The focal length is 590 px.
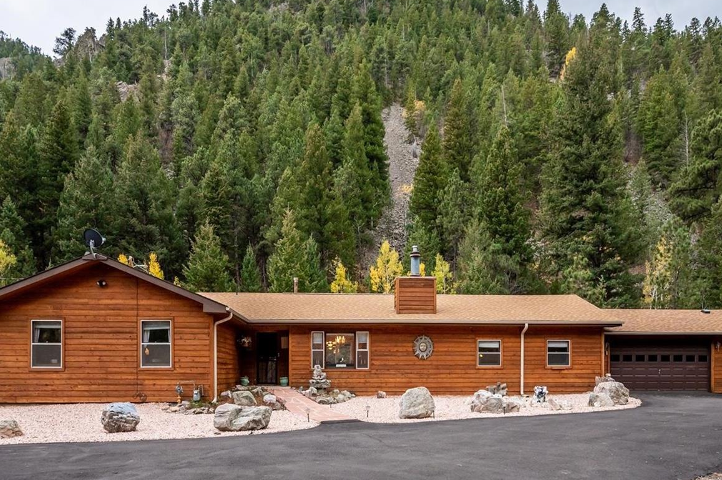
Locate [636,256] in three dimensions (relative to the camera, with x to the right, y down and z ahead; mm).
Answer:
(15210, 872, 32914)

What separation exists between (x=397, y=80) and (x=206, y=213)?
45114 mm

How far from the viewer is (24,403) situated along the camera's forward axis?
594 inches

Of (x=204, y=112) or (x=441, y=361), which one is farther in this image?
(x=204, y=112)

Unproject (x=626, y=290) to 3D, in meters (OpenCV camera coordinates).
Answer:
(13.82, 2.61, 31.18)

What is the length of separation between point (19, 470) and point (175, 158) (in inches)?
1825

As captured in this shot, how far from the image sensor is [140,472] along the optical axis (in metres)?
8.35

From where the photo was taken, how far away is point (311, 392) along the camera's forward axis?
16803mm

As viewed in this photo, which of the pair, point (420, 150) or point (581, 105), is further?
point (420, 150)

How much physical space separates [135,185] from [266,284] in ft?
38.9

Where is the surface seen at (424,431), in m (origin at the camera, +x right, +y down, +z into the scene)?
(1.26, 3.81, 12.10)

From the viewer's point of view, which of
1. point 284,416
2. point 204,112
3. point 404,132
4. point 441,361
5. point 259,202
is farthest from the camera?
point 404,132

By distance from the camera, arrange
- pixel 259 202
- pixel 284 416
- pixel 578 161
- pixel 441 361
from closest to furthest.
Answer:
pixel 284 416
pixel 441 361
pixel 578 161
pixel 259 202

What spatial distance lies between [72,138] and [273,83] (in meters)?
31.5

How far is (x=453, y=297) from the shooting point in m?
21.4

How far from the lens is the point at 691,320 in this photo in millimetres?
21008

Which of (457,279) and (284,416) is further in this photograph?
(457,279)

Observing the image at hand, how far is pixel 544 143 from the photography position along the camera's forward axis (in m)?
49.2

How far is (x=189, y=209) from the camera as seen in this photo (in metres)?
40.6

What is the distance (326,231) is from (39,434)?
97.8 ft

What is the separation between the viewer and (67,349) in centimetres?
1526

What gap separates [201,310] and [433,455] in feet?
27.1

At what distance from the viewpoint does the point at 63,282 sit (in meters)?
15.3
